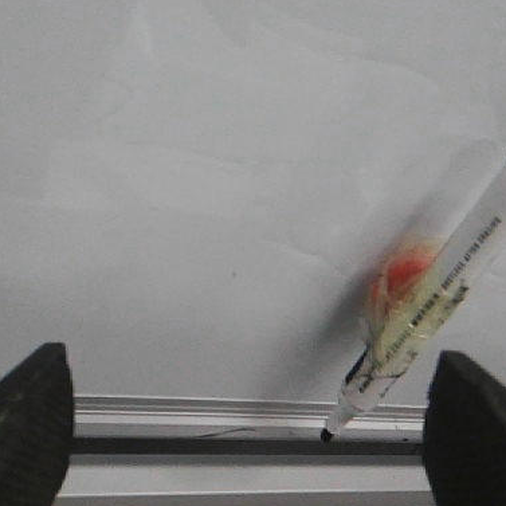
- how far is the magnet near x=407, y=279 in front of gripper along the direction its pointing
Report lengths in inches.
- Approx. 4.1 inches.
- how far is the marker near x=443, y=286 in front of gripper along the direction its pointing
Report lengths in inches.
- Approx. 3.7 inches.
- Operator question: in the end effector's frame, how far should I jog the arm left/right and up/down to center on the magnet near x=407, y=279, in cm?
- Shift 5.4 centimetres to the right and 3.1 centimetres down.
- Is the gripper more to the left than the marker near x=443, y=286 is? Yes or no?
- Yes.
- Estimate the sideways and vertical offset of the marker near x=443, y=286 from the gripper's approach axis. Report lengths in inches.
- Aligning the claw with the marker near x=443, y=286 in the end effector's frame takes 2.4 inches to the right and 1.1 inches down.
